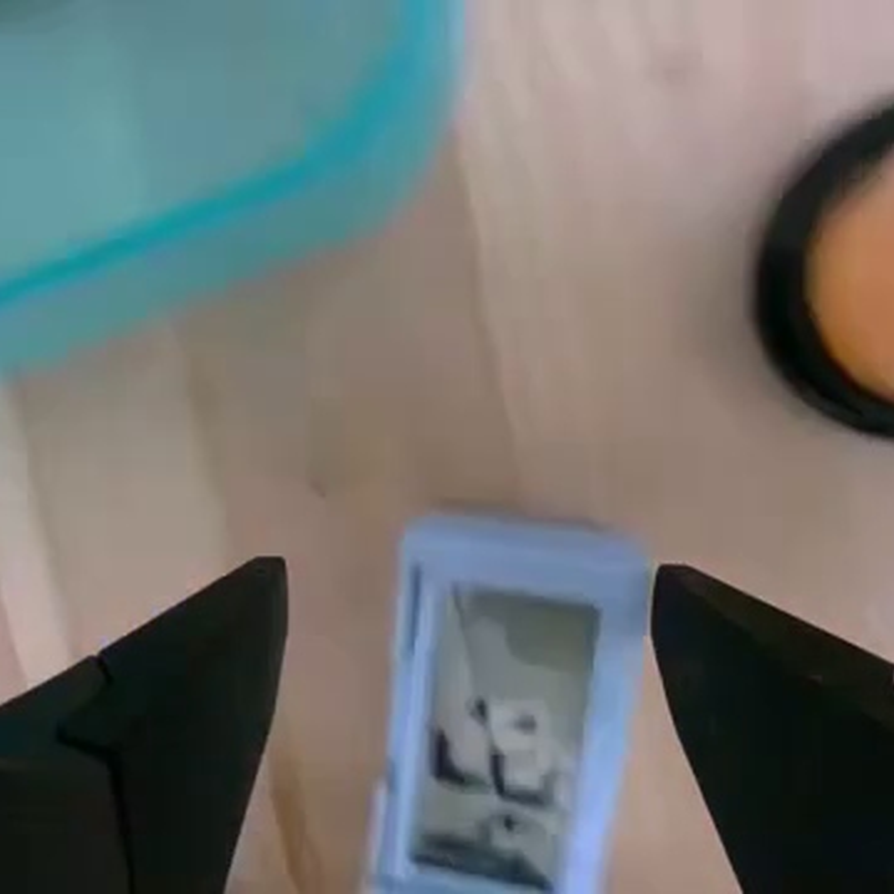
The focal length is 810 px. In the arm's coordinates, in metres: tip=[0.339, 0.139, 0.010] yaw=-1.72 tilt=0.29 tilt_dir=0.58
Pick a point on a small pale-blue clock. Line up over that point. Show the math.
Small pale-blue clock: pixel (490, 704)
Spot straight below the gripper: (473, 574)
Error right in the picture ~ 0.003 m
Error up in the picture ~ -0.020 m
Picture right, in the arm's axes = (cos(yaw), sin(yaw)) = (cos(-1.72), sin(-1.72)) = (-0.149, -0.989)
Picture up, in the arm's axes = (-sin(yaw), cos(yaw)) = (0.989, -0.149)
Move = error right * picture right + error up * picture up = 0.003 * (-0.149, -0.989) + (-0.020) * (0.989, -0.149) = (-0.020, 0.000) m
Target = tip + move = (0.339, 0.139) + (-0.020, 0.000) = (0.319, 0.139) m
Distance to move = sqrt((-0.020)**2 + 0.000**2) = 0.02000 m
Lined up already (within 0.02 m)? 0.02000 >= 0.02, so no
